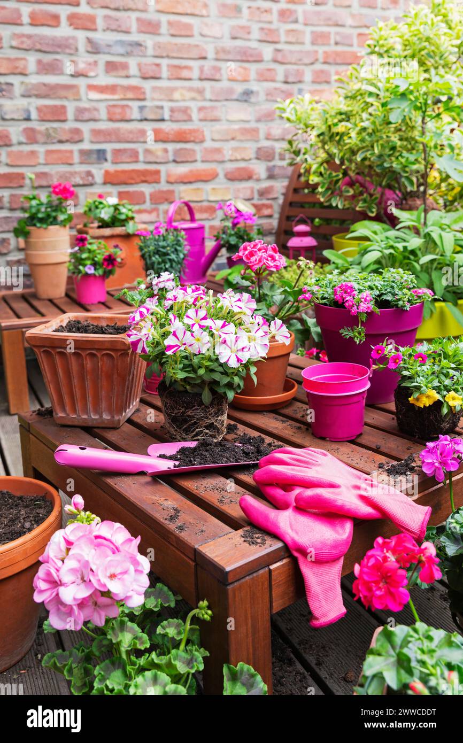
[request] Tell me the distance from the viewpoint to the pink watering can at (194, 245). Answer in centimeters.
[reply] around 288.6 cm
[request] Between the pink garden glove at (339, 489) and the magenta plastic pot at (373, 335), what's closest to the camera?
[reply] the pink garden glove
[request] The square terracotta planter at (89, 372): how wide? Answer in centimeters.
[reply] around 20.1 cm
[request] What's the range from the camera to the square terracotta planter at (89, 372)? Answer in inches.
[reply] around 67.3 in
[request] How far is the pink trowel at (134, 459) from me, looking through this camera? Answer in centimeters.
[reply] around 156.2 cm
